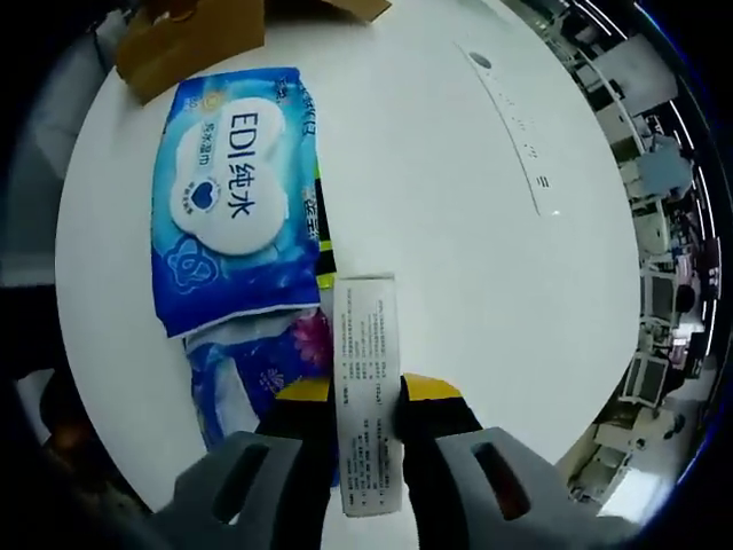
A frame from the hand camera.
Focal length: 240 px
Operator: What depth would a depth sensor at the camera report for the spot at pixel (534, 285)? [mm]
Robot: 210 millimeters or so.
Operator: need distance the spot at pixel (214, 332) to the spot at pixel (534, 285)
[mm]
Robot: It's about 275 millimeters.
Operator: Say whether the spot at pixel (291, 165) is located less than 50 millimeters from the camera that shot this. Answer yes or no.
Robot: no
